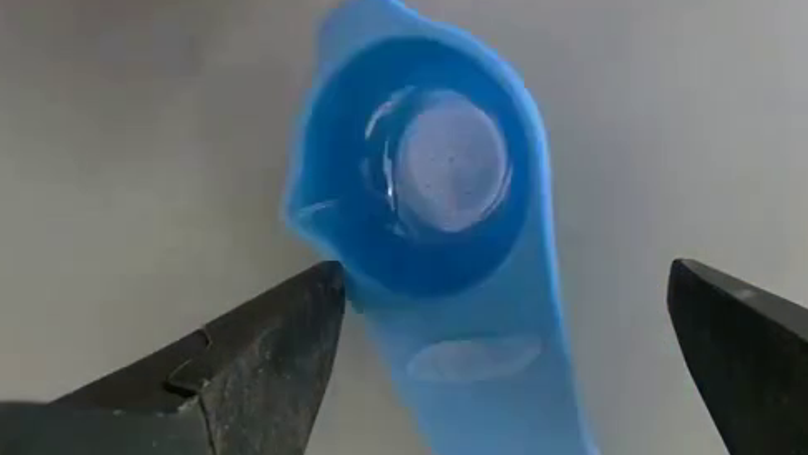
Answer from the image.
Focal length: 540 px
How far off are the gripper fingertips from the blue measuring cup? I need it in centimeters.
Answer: 3.8
